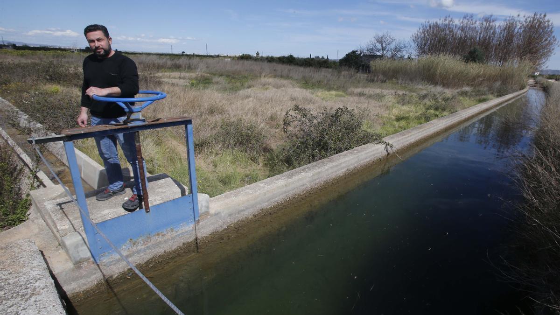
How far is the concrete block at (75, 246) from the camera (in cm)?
234.0
